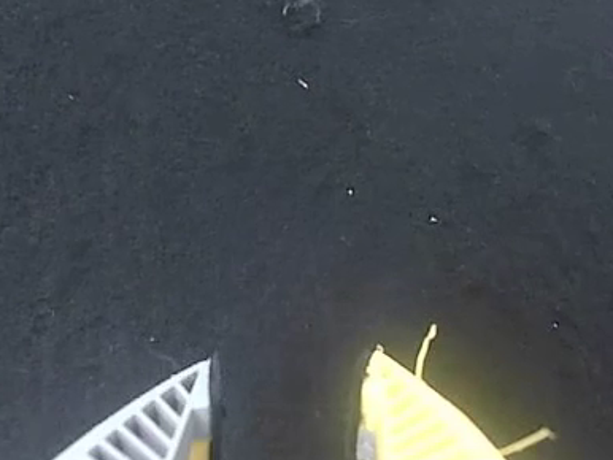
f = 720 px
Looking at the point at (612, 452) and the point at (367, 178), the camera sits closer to the point at (612, 452).
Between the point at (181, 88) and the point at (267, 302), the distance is 3.1in.
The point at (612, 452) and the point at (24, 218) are 6.8in apart.
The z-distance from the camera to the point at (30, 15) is 9.3in.
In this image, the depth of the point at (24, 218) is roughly 7.9in.
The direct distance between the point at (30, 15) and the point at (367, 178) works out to 4.7in.
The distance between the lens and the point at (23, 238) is 7.7in.
